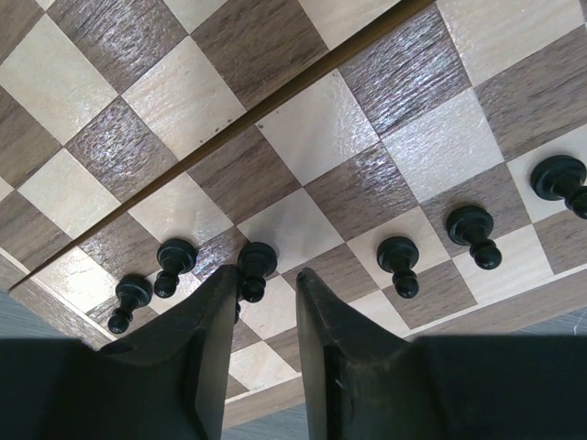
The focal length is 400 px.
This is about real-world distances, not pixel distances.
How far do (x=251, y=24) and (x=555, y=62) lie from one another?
0.289ft

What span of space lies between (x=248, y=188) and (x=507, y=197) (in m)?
0.09

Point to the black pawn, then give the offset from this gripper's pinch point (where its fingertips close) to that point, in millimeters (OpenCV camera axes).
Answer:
(255, 260), offset (-3, -4, 4)

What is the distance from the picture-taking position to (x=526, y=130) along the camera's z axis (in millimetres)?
129

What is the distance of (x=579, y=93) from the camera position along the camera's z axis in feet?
0.40

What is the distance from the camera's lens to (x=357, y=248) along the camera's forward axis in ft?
0.51

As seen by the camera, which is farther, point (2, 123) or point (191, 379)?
point (2, 123)

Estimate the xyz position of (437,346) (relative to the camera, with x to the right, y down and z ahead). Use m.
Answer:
(0.012, 0.011, 0.034)

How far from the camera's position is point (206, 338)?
80 millimetres

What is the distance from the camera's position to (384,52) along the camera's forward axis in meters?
0.12

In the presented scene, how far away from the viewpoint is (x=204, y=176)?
139 mm

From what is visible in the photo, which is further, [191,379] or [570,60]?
[570,60]

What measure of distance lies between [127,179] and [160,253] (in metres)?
0.03

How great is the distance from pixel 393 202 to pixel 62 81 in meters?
0.12

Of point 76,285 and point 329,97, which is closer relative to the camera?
point 329,97

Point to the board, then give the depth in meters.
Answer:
[456, 138], 0.131 meters

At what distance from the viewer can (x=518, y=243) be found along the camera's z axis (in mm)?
154

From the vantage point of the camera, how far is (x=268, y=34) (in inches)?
4.49

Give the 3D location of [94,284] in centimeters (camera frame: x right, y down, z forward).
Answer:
(-8.8, 2.9, 17.0)
